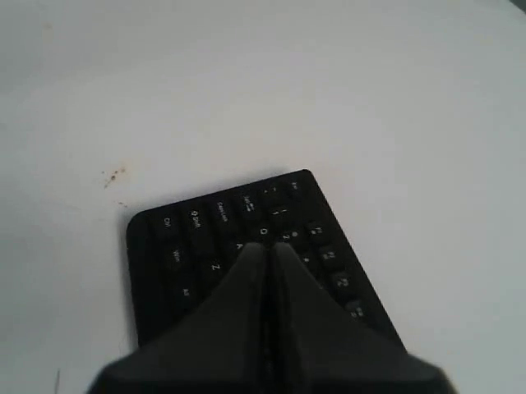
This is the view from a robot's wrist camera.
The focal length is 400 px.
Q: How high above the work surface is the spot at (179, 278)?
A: approximately 0.020 meters
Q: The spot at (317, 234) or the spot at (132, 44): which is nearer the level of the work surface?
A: the spot at (132, 44)
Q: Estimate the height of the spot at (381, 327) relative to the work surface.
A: approximately 0.023 meters
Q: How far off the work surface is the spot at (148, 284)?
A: approximately 0.018 meters
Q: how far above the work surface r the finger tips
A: approximately 0.149 meters
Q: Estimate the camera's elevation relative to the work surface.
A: approximately 0.266 meters
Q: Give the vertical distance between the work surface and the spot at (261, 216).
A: approximately 0.022 meters
